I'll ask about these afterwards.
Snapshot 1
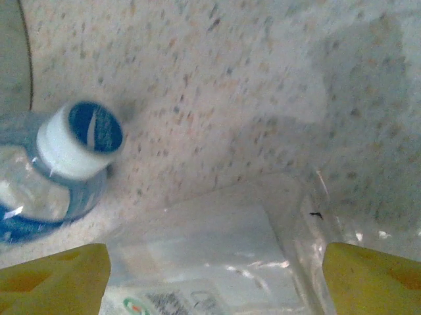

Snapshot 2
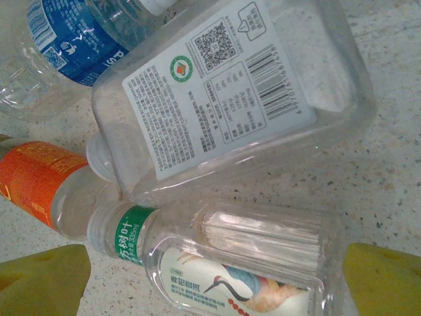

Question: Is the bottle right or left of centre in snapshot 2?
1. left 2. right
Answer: 1

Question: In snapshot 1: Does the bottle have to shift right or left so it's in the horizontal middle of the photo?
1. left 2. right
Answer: 2

